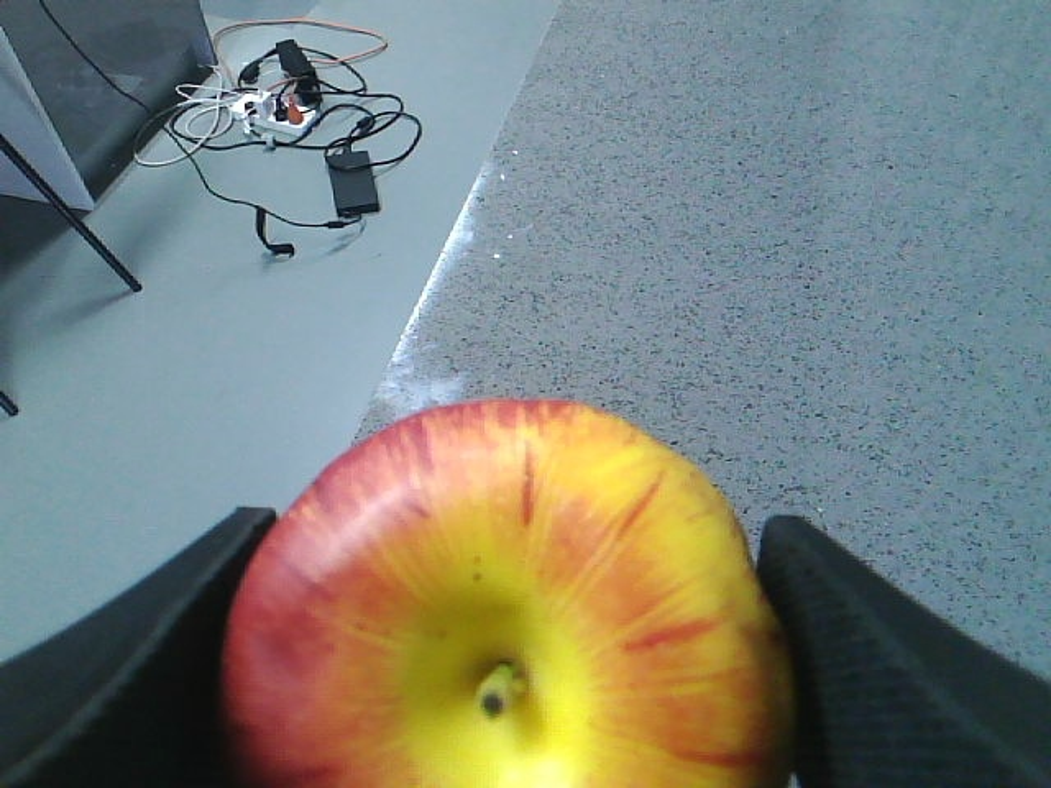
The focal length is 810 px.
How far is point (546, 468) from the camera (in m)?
0.099
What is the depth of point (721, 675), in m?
0.090
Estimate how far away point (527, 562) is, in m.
0.095
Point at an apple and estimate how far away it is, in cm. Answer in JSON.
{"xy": [509, 598], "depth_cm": 9.5}
